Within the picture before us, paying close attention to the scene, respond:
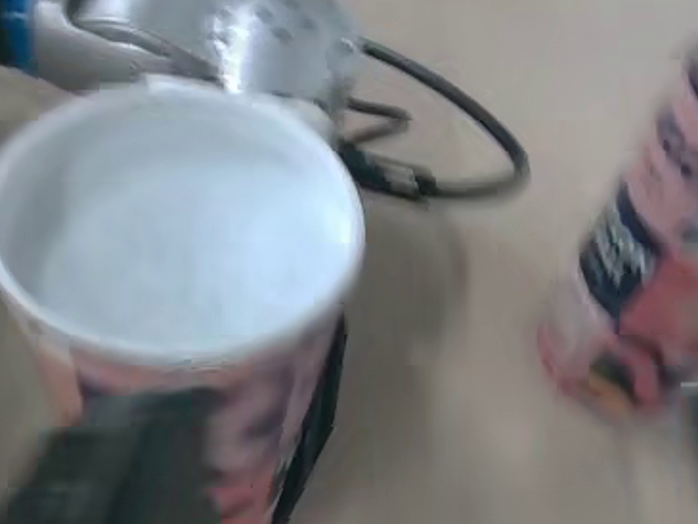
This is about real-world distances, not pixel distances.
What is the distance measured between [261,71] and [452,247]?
0.409ft

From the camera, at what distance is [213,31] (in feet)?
0.876

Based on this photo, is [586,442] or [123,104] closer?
[123,104]

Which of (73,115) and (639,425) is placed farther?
(639,425)

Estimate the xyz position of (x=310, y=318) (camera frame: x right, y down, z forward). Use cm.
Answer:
(-0.7, 1.1, 14.0)

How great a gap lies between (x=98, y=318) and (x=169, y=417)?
0.061 m

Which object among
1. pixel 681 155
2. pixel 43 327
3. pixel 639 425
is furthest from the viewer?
pixel 639 425

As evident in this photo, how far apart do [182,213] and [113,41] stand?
0.452 feet

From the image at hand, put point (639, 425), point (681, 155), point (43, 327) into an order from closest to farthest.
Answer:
1. point (43, 327)
2. point (681, 155)
3. point (639, 425)

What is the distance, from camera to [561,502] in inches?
10.49

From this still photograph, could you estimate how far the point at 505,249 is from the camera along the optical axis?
13.62 inches

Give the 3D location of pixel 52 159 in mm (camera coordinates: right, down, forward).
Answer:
(-57, -19, 149)

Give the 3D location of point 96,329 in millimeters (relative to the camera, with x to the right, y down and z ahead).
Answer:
(-45, 12, 134)

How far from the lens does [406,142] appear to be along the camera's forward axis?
0.380 meters

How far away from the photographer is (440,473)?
0.266 metres

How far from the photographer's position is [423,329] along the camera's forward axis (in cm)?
30.8

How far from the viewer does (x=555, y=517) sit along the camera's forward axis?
0.859ft

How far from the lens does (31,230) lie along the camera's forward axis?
144mm

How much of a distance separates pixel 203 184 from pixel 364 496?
0.142 meters

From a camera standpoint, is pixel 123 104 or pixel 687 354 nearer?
pixel 123 104

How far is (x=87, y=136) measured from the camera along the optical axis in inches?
6.02

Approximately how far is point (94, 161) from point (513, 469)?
0.624 ft

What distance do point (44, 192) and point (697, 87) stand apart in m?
0.166
